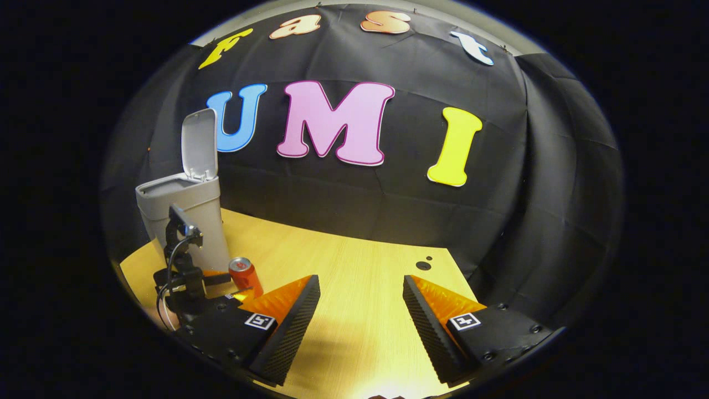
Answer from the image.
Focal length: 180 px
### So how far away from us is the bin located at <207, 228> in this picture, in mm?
282 mm

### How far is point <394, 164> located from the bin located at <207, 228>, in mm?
549 mm

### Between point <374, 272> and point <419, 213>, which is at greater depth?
point <419, 213>

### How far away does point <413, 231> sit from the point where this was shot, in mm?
655 mm

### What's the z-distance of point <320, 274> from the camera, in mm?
466 mm

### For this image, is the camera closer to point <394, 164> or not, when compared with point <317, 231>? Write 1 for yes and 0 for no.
1

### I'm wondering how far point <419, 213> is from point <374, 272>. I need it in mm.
286 mm

